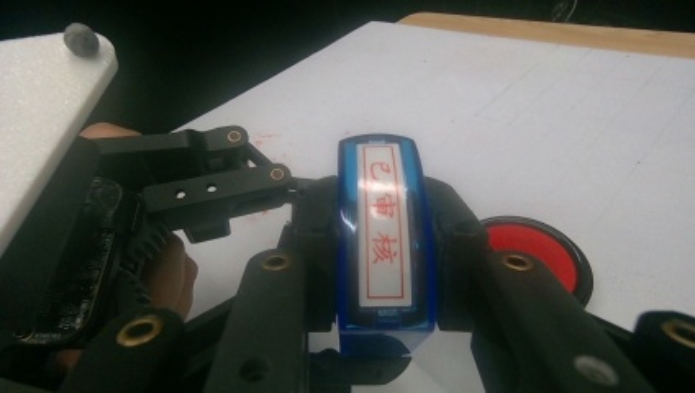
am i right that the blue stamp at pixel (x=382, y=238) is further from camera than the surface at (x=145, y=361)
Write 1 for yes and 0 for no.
1

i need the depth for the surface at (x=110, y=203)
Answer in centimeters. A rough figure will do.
11 cm

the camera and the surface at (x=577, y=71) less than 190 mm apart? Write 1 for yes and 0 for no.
0

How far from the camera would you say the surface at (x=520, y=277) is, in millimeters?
66 mm

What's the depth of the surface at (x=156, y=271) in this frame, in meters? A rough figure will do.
0.14 m

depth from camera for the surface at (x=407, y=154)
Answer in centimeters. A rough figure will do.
9 cm

